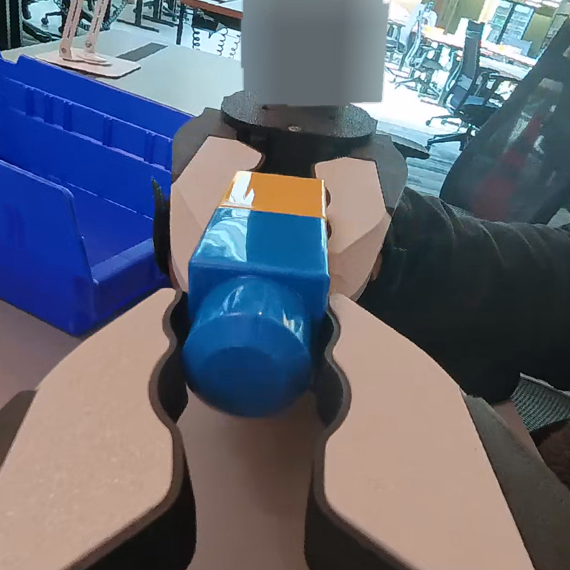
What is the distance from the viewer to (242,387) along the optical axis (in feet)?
0.334

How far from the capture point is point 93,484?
0.070 meters

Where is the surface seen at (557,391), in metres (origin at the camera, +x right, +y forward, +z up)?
(0.205, 0.394, -0.083)

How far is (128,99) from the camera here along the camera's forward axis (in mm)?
463

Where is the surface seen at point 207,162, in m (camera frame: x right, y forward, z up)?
(-0.032, 0.206, 0.047)

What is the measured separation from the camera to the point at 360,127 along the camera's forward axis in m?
0.243

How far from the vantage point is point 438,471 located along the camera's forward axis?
7.7 centimetres

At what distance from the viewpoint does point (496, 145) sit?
1242 mm

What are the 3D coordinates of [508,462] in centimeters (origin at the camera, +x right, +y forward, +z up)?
(3.5, 8.0, -2.8)

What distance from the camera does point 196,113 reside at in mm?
972

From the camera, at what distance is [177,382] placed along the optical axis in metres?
0.103

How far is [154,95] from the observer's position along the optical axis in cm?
100.4
